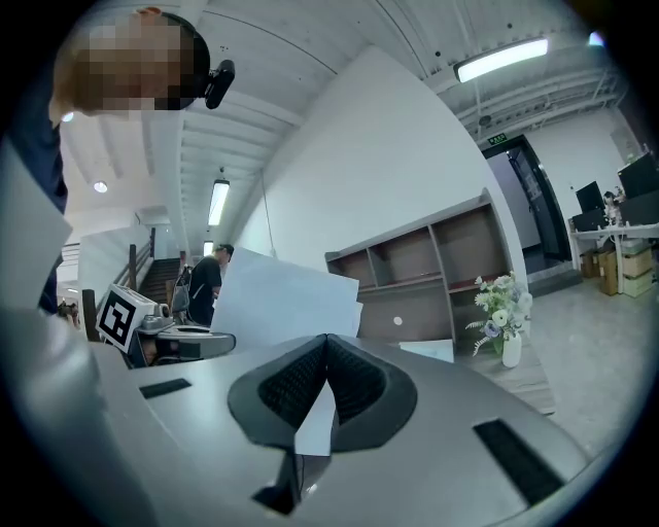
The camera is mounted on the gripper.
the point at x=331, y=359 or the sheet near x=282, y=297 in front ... the point at x=331, y=359
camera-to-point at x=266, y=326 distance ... 20.9 centimetres
